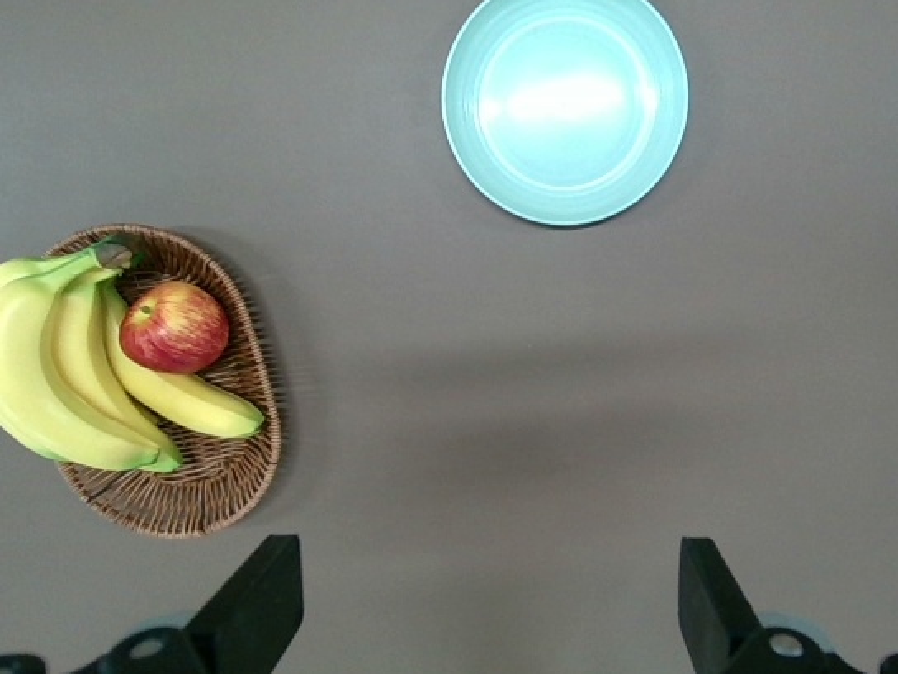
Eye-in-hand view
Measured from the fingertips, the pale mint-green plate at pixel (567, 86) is 44 centimetres away.
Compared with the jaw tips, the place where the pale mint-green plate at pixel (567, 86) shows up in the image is higher.
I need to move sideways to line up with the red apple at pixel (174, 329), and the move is 27 centimetres left.
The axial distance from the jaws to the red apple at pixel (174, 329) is 33 centimetres.
